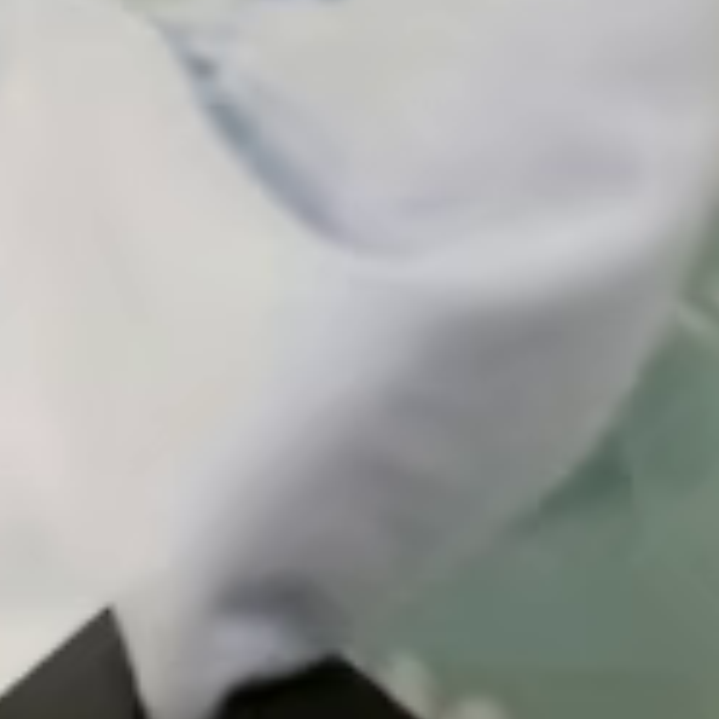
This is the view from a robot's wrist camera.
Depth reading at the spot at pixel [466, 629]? 0.266 m
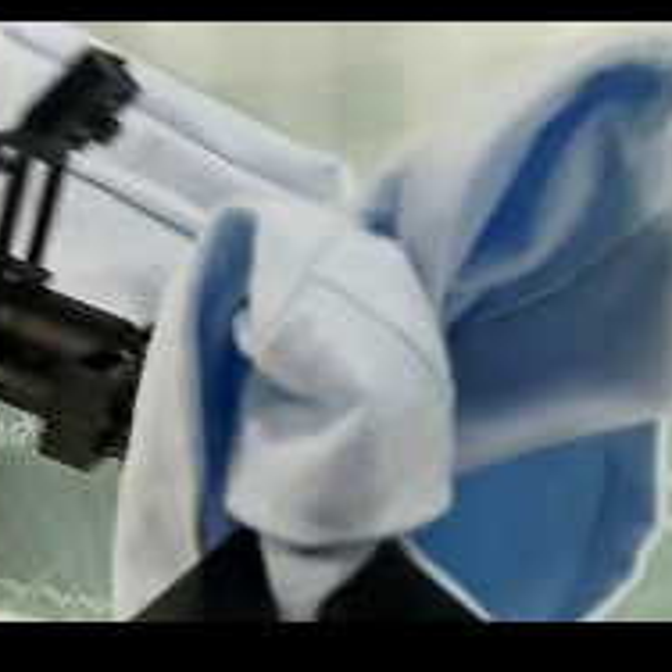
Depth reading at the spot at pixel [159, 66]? 0.480 m
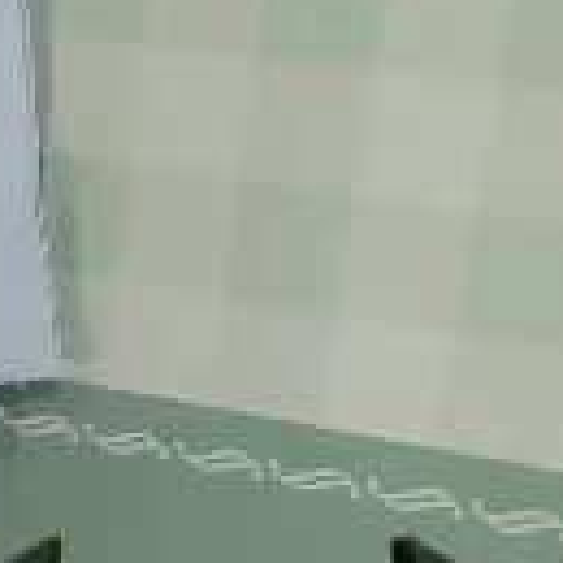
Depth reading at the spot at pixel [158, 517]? 0.356 m
